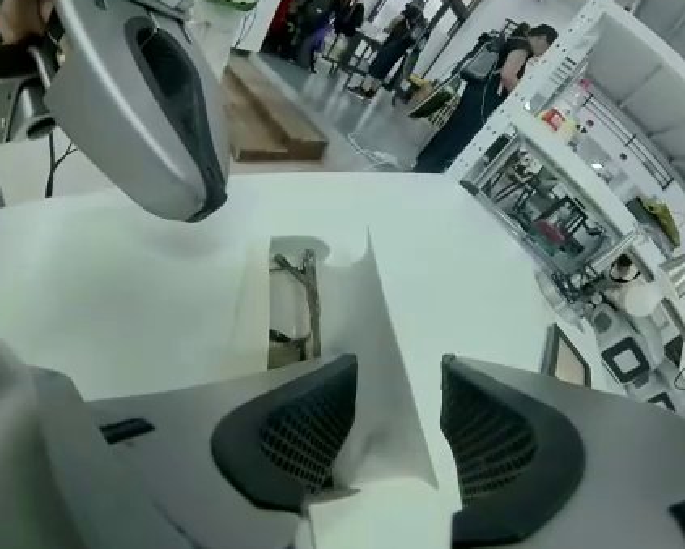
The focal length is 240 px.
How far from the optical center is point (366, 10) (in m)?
2.522

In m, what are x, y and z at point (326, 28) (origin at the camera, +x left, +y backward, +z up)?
(0.356, -2.002, 2.741)

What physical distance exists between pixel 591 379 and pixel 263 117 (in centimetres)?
189.1

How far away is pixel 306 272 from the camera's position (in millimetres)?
174

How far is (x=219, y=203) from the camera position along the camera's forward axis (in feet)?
0.309

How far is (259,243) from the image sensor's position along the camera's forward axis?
0.644 feet

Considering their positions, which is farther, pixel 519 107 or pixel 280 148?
pixel 280 148

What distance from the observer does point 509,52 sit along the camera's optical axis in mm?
876

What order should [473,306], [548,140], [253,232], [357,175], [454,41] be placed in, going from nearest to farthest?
1. [253,232]
2. [473,306]
3. [357,175]
4. [548,140]
5. [454,41]

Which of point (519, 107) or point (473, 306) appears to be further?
point (519, 107)

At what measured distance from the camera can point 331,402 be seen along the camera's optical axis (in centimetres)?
9.6

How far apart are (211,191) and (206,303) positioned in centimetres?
8.9

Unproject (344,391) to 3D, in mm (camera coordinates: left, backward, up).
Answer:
(1, -106, -51)

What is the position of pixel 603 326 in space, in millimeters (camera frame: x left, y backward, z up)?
(-936, -594, -244)

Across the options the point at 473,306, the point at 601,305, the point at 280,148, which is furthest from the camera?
the point at 280,148

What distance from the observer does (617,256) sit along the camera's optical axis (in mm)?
294

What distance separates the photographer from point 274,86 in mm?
1679

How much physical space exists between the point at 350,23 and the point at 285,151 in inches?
107.03

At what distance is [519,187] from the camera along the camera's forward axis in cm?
265.8

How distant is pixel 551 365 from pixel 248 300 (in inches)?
13.90

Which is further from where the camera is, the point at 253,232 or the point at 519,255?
the point at 519,255

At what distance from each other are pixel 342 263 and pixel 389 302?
55mm

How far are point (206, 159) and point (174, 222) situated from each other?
0.369ft
